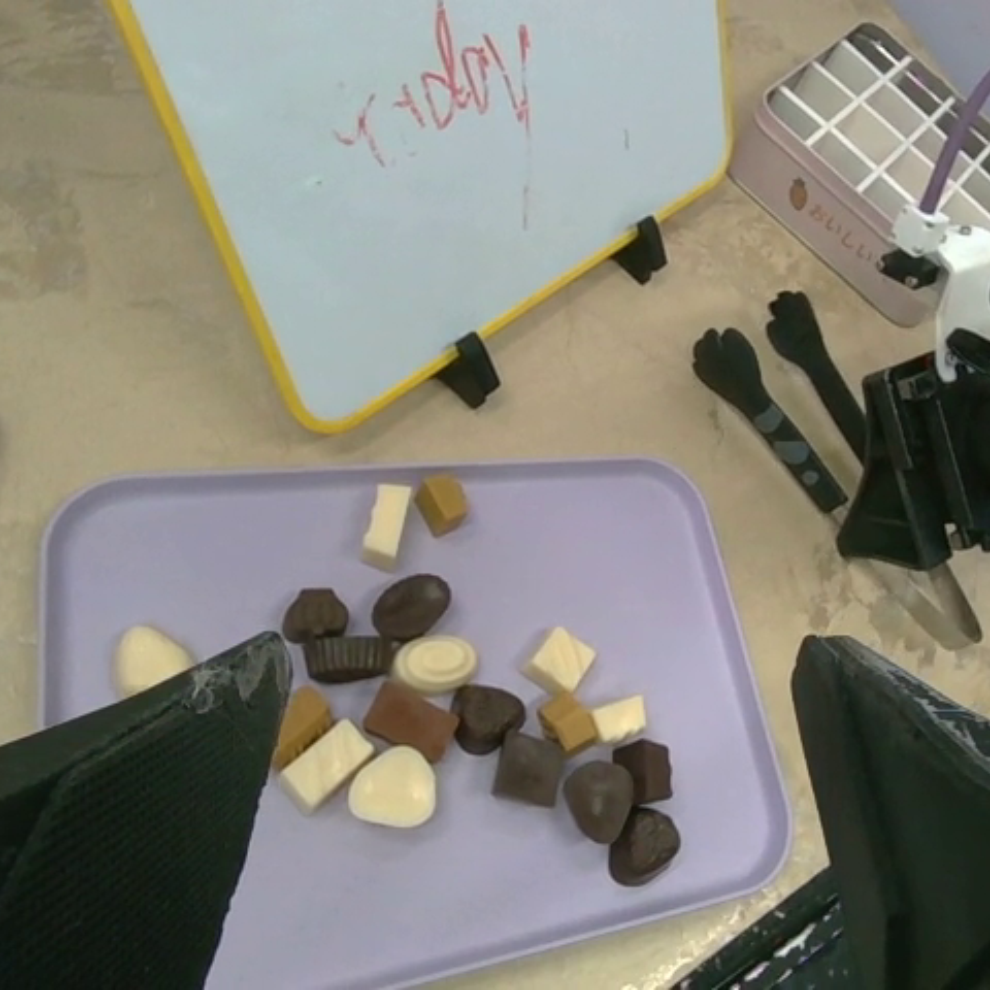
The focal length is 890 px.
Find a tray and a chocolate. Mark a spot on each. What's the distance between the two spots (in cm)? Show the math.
Tray: at (178, 551), depth ≈ 37.7 cm
Chocolate: at (409, 609), depth ≈ 38.2 cm
Gap in the image plane ≈ 10.1 cm
Depth gap = 38.2 - 37.7 = 0.5 cm
Distance = sqrt(gap in the image plane^2 + depth gap^2) = sqrt(10.1^2 + 0.5^2) = 10.1 cm
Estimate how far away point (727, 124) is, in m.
0.561
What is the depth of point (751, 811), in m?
0.420
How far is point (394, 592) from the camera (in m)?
0.384
